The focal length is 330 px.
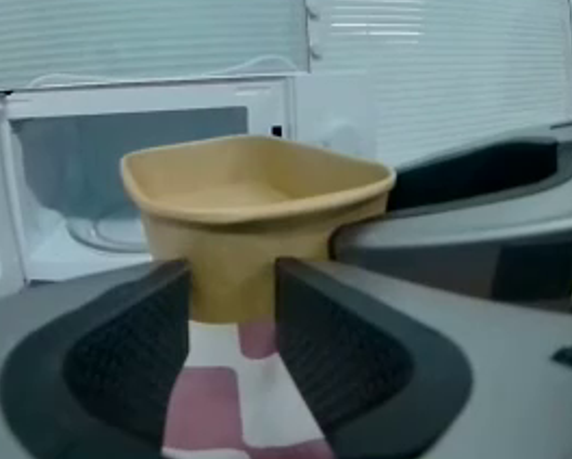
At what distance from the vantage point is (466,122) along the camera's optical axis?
900 millimetres

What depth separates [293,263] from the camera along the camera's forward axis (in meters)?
0.123

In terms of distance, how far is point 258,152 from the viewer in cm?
24.0

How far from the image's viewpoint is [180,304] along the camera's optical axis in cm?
11.5

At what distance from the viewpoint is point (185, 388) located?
0.284m

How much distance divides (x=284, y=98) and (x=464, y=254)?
0.899 feet

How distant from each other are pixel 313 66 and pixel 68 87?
57.9 cm

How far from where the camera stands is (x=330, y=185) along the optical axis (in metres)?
0.191

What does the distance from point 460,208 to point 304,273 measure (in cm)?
6.2

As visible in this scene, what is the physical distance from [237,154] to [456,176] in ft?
0.484

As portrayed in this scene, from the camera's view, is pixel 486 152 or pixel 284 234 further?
pixel 486 152

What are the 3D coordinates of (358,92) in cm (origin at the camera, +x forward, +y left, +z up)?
(32.9, -8.2, 14.1)

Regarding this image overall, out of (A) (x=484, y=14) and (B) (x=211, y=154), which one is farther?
(A) (x=484, y=14)

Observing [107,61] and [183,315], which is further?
[107,61]

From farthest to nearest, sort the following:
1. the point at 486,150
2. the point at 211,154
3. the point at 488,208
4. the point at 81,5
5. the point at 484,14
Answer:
the point at 484,14, the point at 81,5, the point at 211,154, the point at 486,150, the point at 488,208

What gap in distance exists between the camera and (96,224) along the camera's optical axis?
1.500 feet

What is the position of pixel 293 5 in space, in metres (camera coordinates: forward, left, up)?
(0.633, -0.033, 0.504)

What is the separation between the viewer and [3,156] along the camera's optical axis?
11.12 inches

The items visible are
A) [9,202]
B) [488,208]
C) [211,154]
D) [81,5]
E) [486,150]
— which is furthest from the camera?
[81,5]

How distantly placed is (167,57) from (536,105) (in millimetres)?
1193

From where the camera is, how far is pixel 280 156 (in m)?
0.231

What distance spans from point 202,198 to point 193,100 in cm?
15.6

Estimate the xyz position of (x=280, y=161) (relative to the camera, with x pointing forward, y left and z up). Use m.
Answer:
(0.231, 0.003, 0.047)
